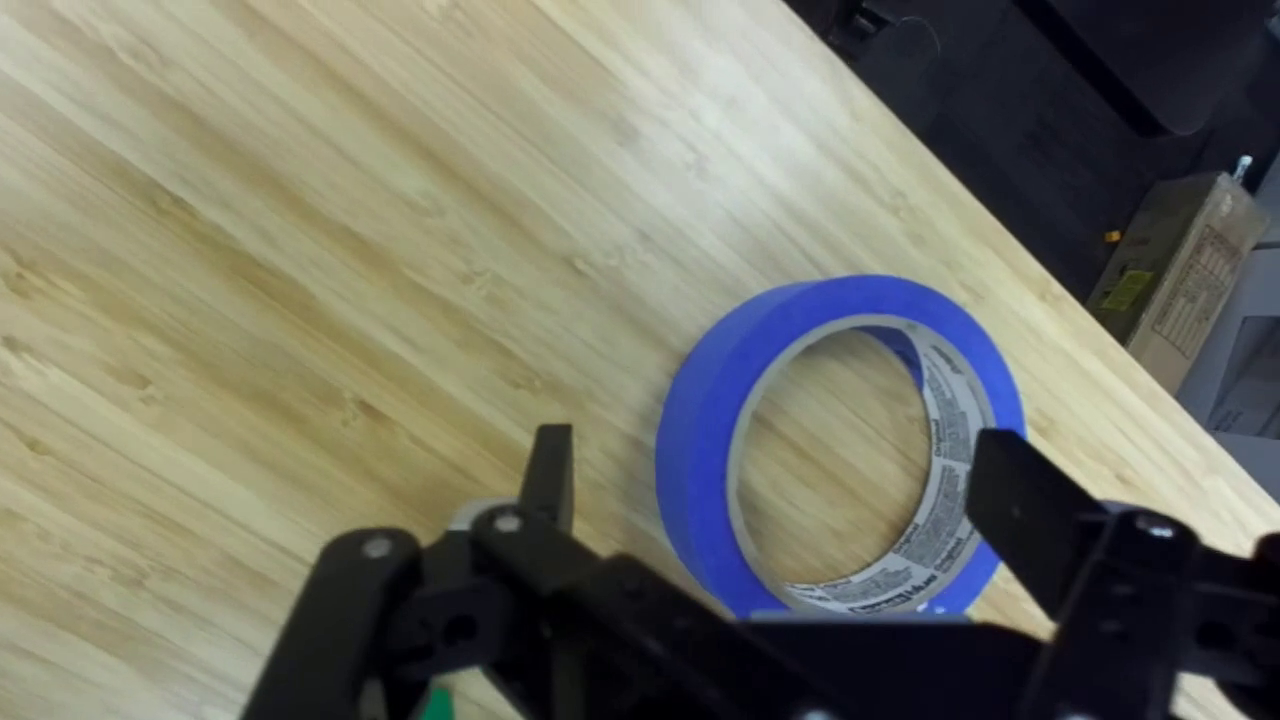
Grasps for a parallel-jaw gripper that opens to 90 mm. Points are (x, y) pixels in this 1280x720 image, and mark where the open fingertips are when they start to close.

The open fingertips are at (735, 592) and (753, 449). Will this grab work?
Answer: No

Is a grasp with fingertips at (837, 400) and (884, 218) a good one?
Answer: Yes

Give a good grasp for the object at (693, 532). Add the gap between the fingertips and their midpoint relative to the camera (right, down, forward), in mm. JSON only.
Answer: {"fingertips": [[843, 373], [879, 245]], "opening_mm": 39, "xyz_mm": [64, -16, 213]}

